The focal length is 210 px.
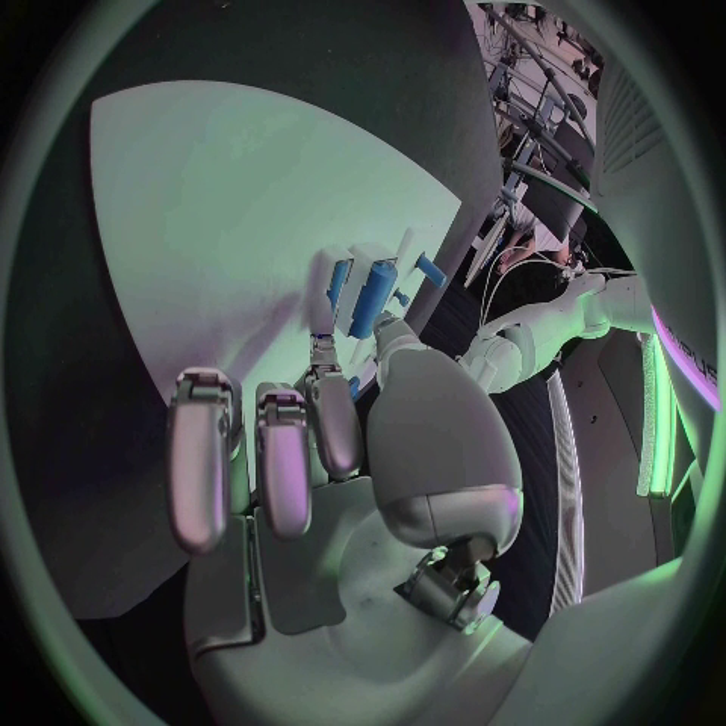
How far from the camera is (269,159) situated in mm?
65

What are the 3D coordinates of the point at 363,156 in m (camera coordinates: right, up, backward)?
(0.004, 0.100, -0.099)

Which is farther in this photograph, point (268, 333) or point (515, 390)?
point (515, 390)

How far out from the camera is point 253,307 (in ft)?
0.351

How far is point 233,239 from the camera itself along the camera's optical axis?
0.247 feet

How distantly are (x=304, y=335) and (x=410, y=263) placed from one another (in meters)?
0.154

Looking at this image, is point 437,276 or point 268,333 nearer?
point 268,333

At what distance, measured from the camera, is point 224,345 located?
10.4 centimetres

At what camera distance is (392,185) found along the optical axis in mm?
133

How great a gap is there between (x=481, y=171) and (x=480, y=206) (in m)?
0.152

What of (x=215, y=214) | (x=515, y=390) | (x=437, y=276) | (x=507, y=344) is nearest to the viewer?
(x=215, y=214)

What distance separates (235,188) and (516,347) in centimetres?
41.8

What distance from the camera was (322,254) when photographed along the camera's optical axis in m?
0.125

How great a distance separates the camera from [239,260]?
0.084m

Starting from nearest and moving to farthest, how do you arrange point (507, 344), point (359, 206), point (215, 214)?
point (215, 214), point (359, 206), point (507, 344)

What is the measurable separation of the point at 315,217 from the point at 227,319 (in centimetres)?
6.7

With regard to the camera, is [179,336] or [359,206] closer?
[179,336]

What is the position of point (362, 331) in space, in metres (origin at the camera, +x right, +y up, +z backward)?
(0.005, 0.022, -0.186)

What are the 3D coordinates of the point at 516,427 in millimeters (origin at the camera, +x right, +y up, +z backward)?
(1312, -429, -1340)

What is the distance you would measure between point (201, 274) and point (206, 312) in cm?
1.7

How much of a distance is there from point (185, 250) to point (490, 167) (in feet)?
1.587

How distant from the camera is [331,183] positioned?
97 mm

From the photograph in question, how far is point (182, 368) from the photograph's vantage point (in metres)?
0.086
